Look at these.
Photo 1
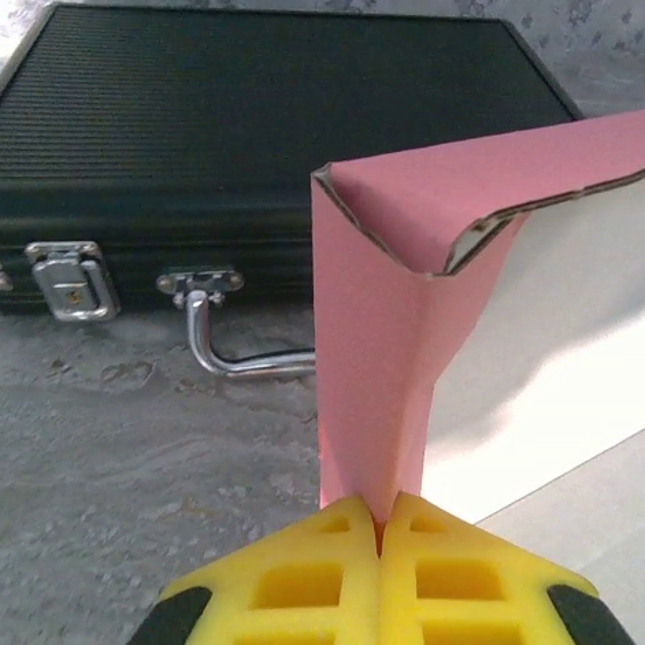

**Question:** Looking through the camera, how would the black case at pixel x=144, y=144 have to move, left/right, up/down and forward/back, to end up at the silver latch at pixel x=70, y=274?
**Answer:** 0.021 meters left, then 0.057 meters down, then 0.018 meters back

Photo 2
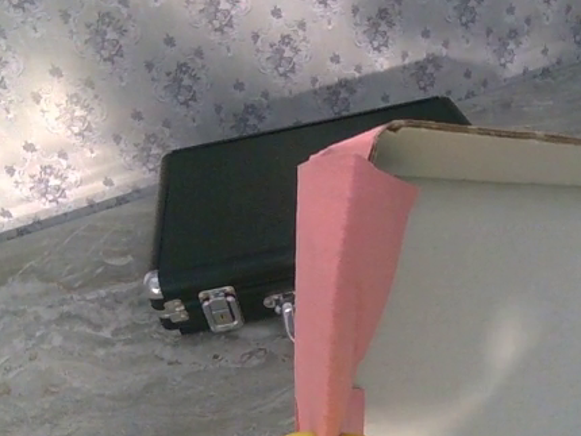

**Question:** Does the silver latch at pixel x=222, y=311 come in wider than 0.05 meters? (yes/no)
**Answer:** no

